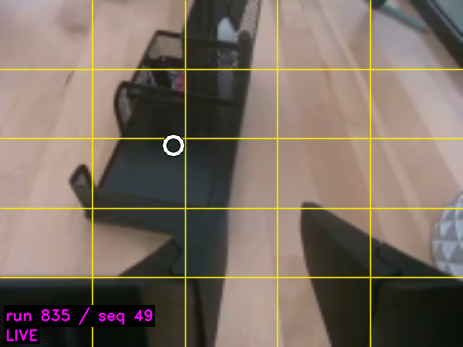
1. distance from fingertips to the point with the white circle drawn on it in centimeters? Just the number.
18.7
